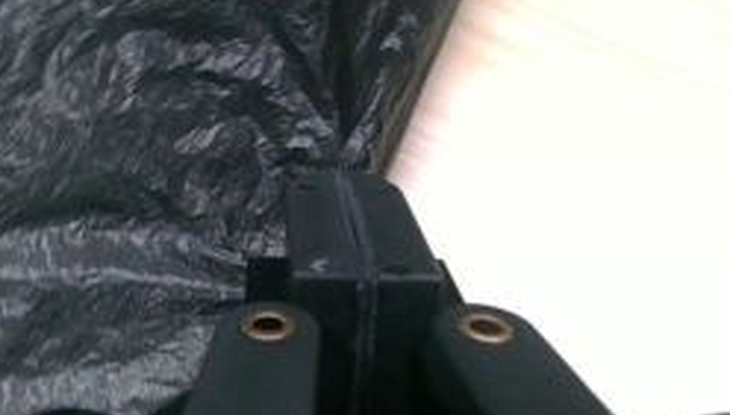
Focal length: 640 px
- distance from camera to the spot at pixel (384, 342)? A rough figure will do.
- 8 centimetres, roughly.
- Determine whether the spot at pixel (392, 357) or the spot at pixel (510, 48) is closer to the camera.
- The spot at pixel (392, 357) sits closer.
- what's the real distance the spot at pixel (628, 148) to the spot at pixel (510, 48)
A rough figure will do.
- Around 4 centimetres.
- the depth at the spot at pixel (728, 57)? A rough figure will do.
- That's 17 centimetres.
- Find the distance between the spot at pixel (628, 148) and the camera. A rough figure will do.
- The spot at pixel (628, 148) sits about 15 centimetres away.
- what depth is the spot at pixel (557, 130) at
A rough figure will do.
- The spot at pixel (557, 130) sits about 15 centimetres away.
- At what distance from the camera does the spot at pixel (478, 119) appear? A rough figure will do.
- It's about 15 centimetres away.
